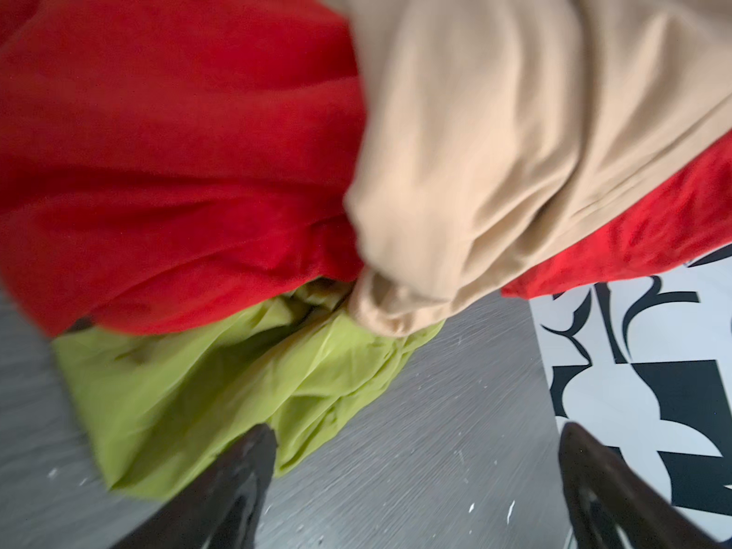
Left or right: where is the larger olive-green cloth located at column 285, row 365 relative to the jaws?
left

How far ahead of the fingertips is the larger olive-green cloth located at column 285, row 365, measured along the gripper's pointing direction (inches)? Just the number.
3.5

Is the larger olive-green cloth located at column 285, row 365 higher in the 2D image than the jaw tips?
yes

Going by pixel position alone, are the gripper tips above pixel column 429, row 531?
yes

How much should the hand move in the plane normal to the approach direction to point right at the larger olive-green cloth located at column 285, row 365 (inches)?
3.0 to the left and 2.0 down

